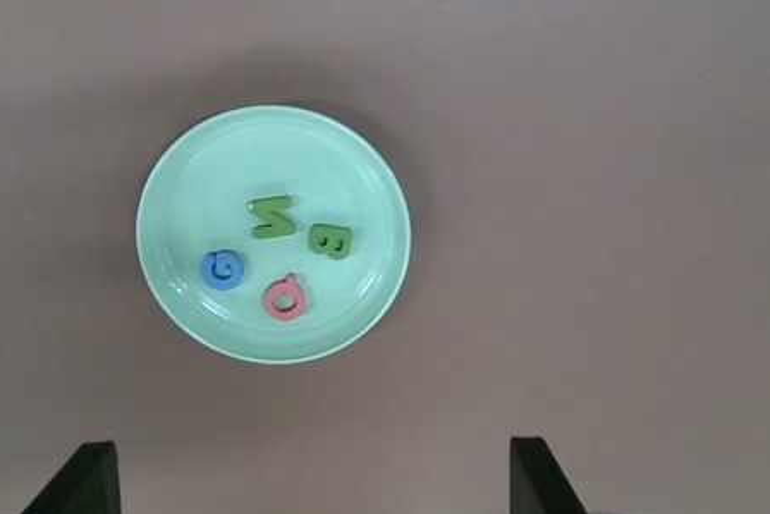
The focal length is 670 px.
vertical TCP jog to the round pale green plate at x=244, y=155 in wrist frame	Up 2.4 in.
the round pale green plate side-to-side offset relative to the gripper	Left 2.7 in.
forward distance from the fingertips along the gripper's axis to the round pale green plate	13.0 in.
